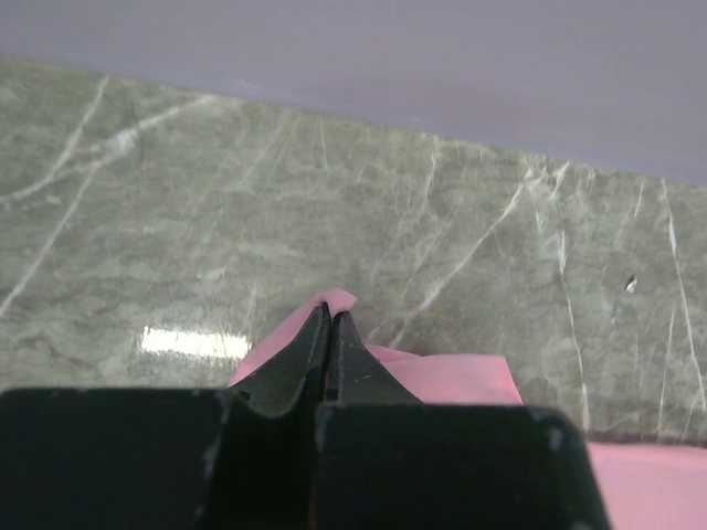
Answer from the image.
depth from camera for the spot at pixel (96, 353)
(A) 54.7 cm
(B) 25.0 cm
B
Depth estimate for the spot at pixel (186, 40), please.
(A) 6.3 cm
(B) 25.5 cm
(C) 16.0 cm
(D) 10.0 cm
B
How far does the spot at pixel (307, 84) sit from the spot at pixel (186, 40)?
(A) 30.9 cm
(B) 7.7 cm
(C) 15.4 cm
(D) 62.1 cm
B
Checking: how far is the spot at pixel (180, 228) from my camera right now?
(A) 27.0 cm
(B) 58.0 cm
A
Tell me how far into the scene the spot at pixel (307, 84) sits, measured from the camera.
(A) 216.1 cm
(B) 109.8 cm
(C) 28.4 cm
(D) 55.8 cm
C
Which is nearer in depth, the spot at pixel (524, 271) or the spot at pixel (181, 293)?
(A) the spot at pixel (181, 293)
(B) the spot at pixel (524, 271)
A
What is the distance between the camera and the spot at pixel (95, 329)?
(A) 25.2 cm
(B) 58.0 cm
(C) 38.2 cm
A
